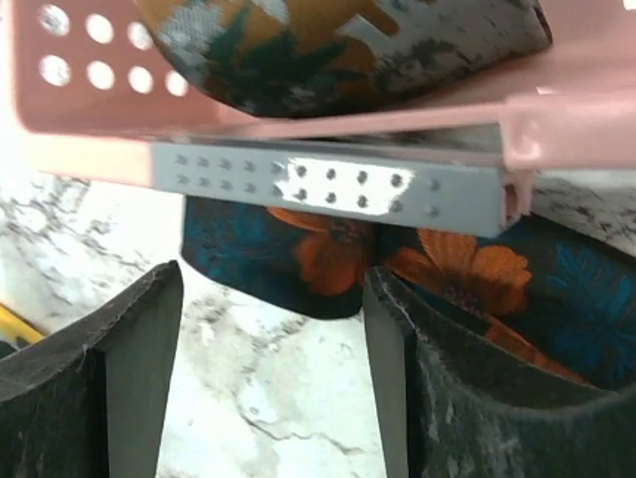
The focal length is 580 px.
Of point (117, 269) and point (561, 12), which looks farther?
point (117, 269)

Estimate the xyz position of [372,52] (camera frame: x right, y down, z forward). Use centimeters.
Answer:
(1.2, -4.0, 12.3)

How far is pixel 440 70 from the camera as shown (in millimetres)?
136

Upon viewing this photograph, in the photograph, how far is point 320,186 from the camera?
104 millimetres

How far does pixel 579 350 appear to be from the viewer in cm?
14.8

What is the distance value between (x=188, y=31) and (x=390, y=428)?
0.088 meters

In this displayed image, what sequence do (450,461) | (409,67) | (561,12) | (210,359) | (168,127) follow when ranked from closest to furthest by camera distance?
1. (450,461)
2. (409,67)
3. (561,12)
4. (168,127)
5. (210,359)

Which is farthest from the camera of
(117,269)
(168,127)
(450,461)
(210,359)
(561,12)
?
(117,269)

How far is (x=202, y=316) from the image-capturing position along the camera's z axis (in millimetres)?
243

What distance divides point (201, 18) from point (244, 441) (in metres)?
0.177

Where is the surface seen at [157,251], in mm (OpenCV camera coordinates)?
(-72, 5, 255)

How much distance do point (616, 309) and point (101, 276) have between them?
226 millimetres

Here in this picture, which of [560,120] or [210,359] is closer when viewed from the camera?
[560,120]

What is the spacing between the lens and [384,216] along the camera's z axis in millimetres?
99

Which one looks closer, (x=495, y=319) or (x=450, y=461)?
(x=450, y=461)

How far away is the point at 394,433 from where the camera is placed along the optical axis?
105 mm

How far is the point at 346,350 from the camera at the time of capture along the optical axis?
0.205m

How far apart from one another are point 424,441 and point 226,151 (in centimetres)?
6.5

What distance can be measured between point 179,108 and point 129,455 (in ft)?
0.412

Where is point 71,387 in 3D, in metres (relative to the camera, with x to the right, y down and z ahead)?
(-0.033, 0.020, 0.078)

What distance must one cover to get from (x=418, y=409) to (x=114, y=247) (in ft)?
0.720

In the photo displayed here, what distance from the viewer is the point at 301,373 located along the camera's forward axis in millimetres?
217

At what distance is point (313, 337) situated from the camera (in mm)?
212
